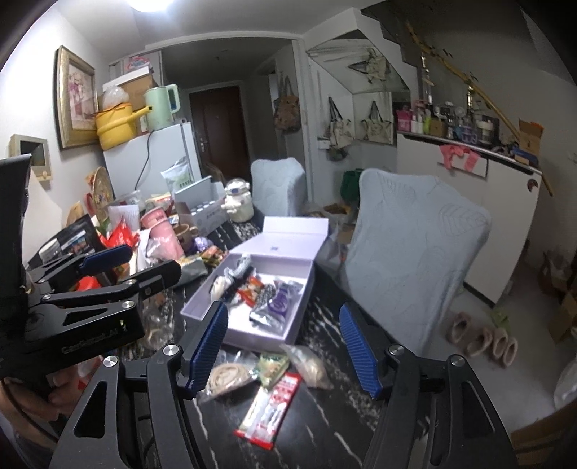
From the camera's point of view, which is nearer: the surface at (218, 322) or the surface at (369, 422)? surface at (218, 322)
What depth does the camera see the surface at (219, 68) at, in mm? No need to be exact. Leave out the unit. 2201
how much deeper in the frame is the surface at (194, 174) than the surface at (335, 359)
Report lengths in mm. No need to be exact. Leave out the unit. 739
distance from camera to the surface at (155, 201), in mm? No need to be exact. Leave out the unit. 791
